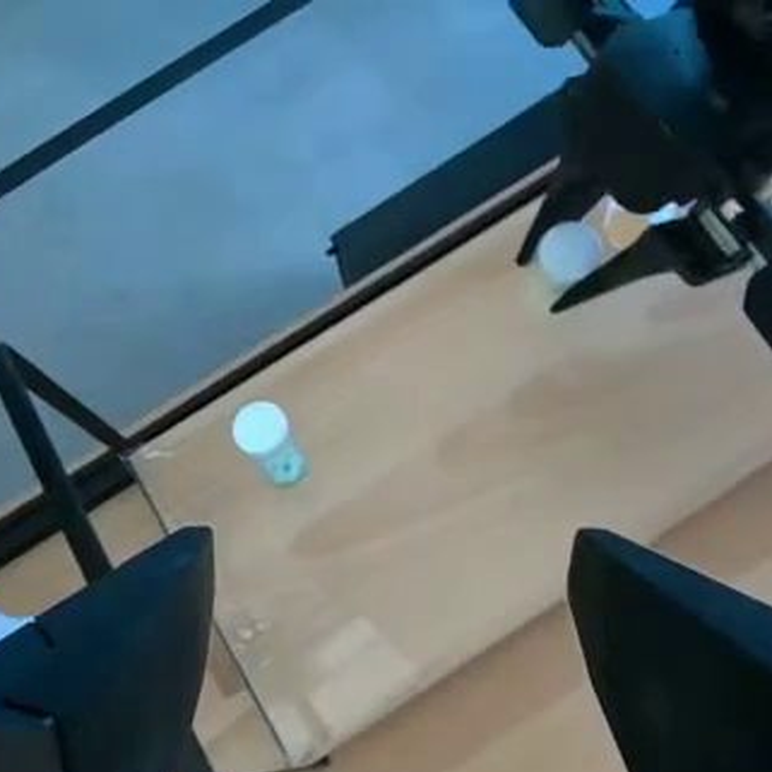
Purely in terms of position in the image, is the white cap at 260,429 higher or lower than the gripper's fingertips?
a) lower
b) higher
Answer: b
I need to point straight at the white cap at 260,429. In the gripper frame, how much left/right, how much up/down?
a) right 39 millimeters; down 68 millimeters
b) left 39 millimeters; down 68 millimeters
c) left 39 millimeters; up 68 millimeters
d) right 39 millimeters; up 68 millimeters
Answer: b
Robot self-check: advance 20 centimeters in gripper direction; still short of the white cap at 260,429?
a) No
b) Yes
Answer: b
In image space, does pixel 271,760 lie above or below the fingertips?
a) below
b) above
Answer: a
